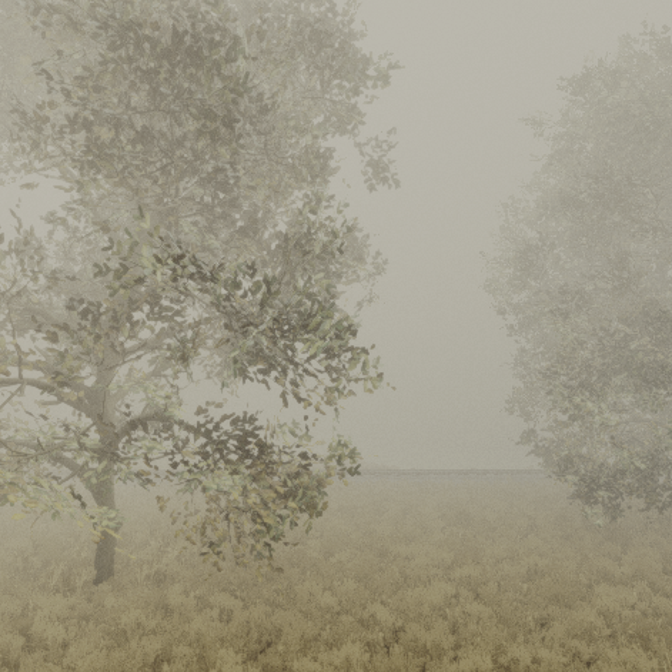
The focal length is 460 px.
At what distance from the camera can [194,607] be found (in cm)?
916

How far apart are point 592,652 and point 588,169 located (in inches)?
651

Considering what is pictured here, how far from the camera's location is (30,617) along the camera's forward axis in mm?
7956

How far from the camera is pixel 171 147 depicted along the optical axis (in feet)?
23.4

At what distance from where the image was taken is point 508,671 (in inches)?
282

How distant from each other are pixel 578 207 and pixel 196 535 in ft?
51.3

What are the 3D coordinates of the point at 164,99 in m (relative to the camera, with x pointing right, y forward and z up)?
(-2.58, 6.52, 3.54)

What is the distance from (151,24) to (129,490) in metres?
23.6

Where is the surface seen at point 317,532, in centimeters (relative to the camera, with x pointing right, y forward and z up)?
(-67, 1457, -618)

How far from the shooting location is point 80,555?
11.0m

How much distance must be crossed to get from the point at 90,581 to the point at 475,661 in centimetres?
785

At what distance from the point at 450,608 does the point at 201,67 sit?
1040 cm

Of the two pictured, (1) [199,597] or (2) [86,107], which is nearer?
(2) [86,107]

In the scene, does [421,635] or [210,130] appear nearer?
[210,130]

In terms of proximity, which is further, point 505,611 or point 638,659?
point 505,611

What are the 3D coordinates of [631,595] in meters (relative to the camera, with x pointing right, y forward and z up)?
(6.13, 10.32, -5.43)

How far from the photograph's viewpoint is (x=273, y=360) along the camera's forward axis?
26.3 feet

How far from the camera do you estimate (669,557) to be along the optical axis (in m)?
13.5

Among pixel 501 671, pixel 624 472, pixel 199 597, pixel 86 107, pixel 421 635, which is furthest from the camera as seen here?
pixel 624 472

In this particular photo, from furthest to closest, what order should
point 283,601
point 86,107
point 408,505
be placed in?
point 408,505 → point 283,601 → point 86,107

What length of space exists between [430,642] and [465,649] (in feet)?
1.93

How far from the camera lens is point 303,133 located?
8640 mm

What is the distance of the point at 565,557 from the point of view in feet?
43.7
